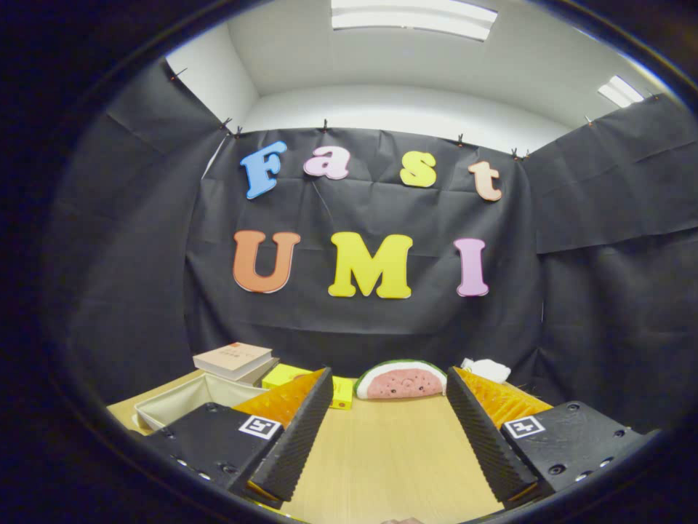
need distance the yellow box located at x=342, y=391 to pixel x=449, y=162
135.4 centimeters
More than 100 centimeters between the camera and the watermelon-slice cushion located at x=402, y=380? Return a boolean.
False
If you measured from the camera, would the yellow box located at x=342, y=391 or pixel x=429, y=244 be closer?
The yellow box located at x=342, y=391
